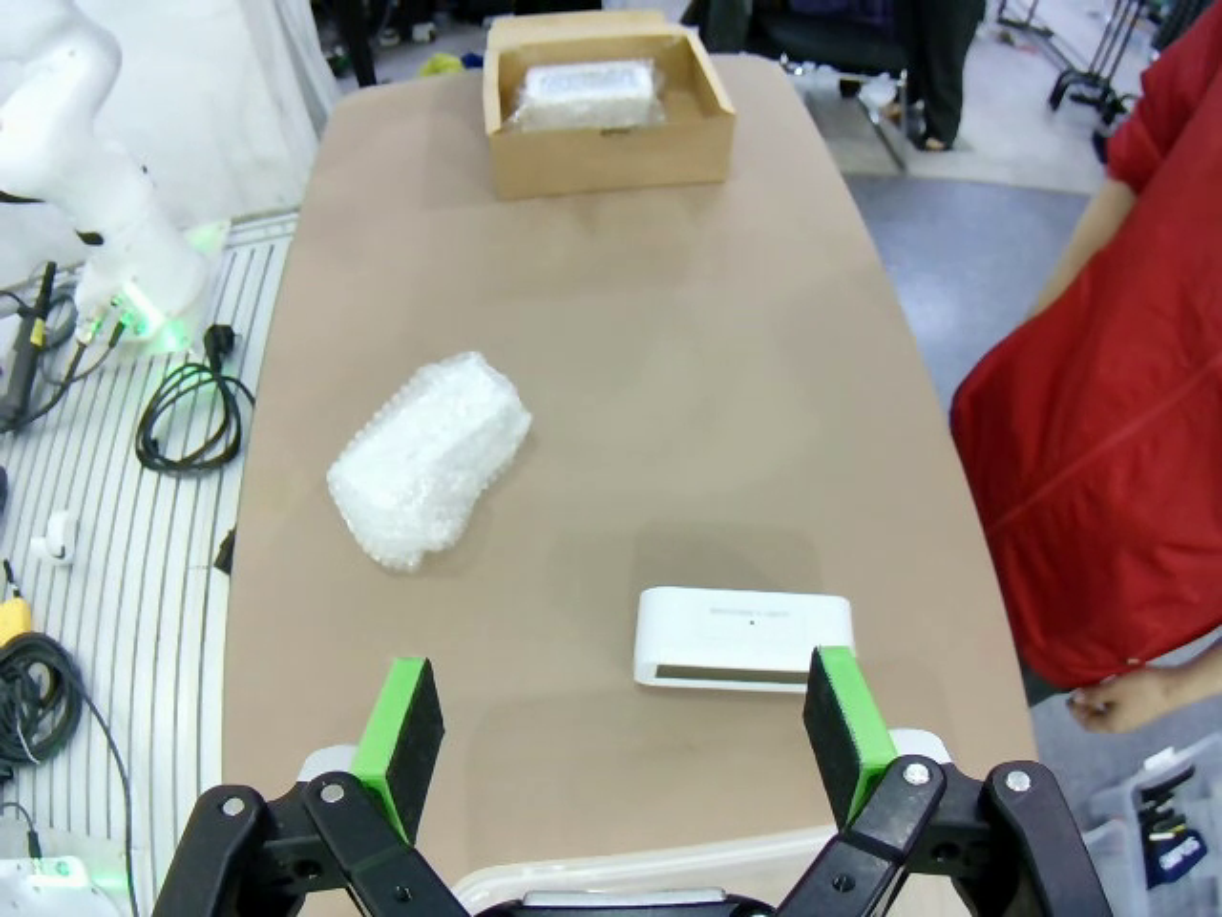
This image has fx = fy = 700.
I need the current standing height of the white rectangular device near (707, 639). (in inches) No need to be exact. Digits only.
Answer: 3
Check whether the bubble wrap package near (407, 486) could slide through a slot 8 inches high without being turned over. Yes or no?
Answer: Yes.
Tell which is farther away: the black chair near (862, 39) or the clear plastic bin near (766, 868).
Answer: black chair
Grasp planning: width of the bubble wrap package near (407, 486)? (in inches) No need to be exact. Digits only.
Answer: 4
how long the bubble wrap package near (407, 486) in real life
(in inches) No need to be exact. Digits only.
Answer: 6
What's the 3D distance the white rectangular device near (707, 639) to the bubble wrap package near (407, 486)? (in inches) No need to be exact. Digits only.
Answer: 8
